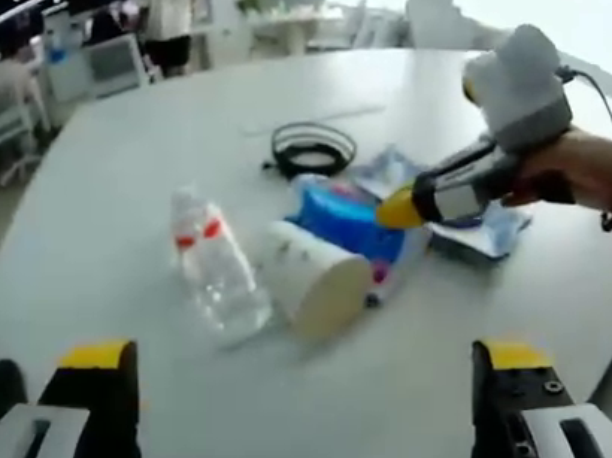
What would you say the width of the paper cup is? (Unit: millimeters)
61 millimetres
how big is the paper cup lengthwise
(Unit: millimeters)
91 millimetres
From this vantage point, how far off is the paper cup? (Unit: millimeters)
197 millimetres
